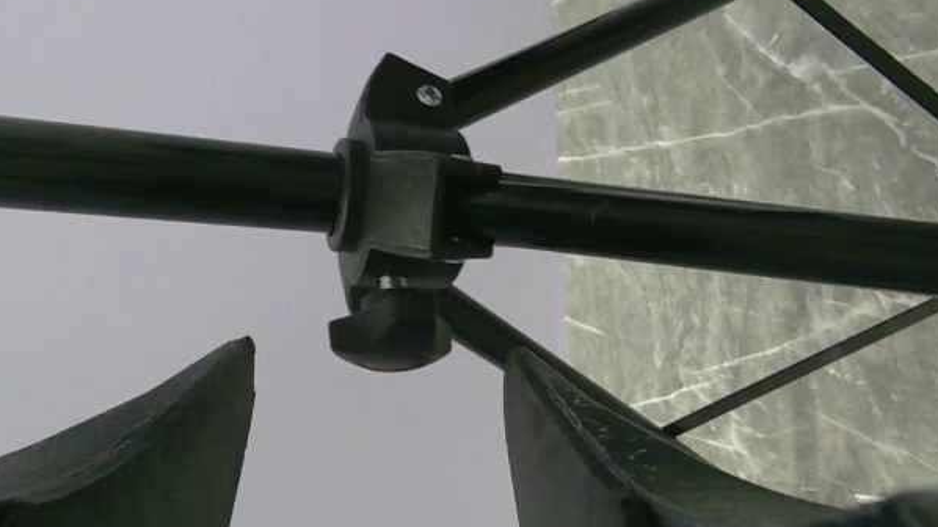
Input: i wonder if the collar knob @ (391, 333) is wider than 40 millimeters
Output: No.
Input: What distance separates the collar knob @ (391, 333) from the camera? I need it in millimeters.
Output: ~146 millimeters.
